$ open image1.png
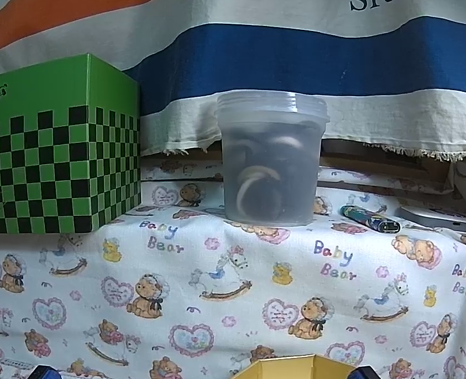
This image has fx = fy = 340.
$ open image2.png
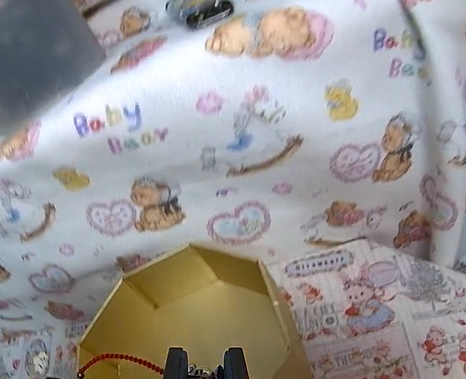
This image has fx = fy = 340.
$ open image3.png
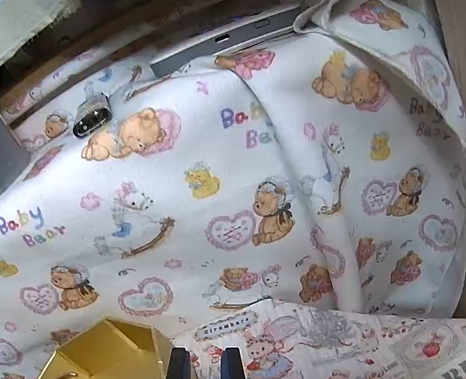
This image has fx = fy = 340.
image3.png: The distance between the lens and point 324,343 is 18 cm.
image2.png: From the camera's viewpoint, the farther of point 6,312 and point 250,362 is point 6,312.
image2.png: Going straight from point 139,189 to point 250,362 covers 11 cm.
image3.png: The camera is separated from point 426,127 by 19 cm.
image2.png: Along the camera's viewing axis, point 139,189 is 17 cm out.
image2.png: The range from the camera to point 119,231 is 18 cm.
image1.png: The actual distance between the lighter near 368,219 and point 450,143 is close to 10 cm.
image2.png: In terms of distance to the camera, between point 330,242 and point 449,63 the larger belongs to point 330,242.
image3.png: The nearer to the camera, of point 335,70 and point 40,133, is point 335,70.
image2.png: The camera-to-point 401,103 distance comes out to 15 cm.
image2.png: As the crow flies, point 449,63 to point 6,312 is 33 cm.
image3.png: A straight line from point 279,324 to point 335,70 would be 15 cm long.
